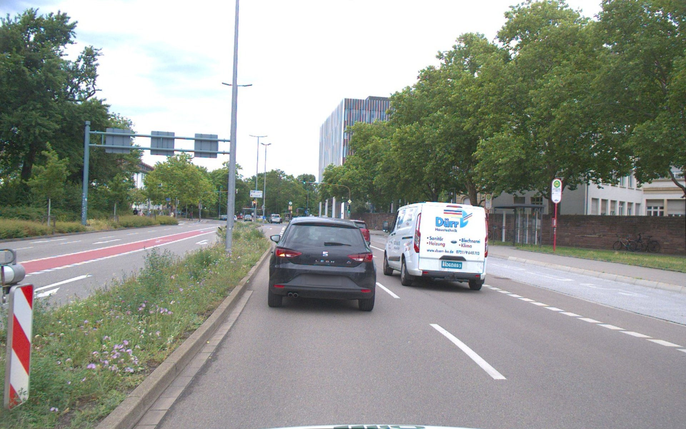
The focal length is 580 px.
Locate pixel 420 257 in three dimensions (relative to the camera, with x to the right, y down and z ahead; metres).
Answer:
(1.61, 0.99, 12.95)

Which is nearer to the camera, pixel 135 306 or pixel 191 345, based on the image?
pixel 191 345

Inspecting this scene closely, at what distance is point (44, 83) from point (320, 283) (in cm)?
4946

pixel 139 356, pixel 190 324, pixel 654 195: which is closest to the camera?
pixel 139 356

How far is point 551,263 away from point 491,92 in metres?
22.0

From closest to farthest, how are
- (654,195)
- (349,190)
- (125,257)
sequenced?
(125,257)
(654,195)
(349,190)

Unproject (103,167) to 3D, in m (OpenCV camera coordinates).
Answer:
(-28.21, -4.76, 66.38)

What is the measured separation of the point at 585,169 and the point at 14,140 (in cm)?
4741

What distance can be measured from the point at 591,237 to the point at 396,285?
3208cm

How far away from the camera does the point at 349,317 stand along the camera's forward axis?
340 inches

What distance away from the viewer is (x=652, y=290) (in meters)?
15.1

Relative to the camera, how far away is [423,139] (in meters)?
49.7

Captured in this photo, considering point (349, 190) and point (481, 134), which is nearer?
point (481, 134)

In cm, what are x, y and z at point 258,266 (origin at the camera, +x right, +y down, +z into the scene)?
(-239, 139, 1522)

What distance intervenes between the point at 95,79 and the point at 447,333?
184ft

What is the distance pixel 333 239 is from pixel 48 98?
50.2 metres

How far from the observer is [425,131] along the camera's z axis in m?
48.4

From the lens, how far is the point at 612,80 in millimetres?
34778

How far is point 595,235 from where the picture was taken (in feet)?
135

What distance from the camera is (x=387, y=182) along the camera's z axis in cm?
5670

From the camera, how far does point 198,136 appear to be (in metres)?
45.2

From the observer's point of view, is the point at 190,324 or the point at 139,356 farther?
the point at 190,324

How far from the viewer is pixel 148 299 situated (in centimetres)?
721
